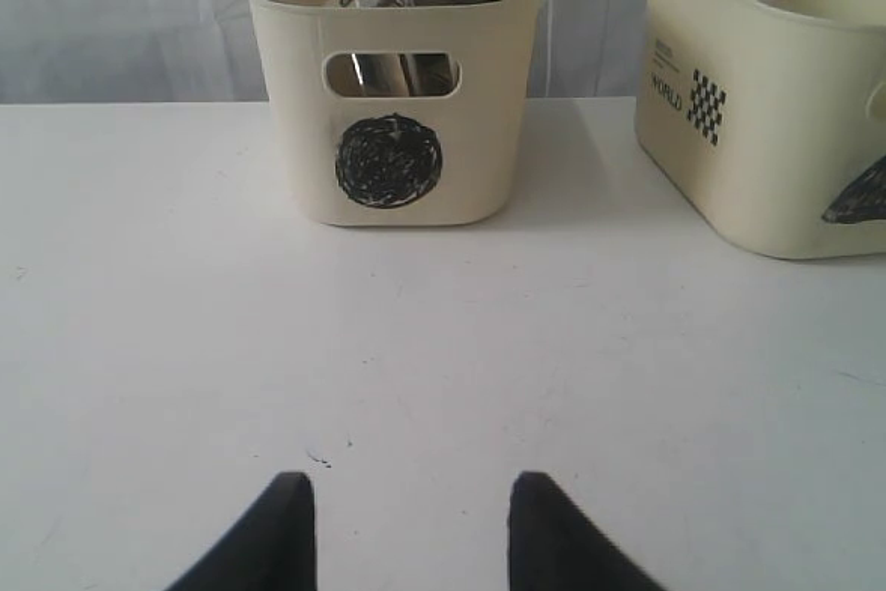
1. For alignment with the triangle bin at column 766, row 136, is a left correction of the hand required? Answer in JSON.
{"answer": false}
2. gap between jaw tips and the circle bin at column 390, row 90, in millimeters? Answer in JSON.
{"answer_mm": 367}
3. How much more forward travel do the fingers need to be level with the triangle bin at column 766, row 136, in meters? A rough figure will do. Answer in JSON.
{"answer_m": 0.33}
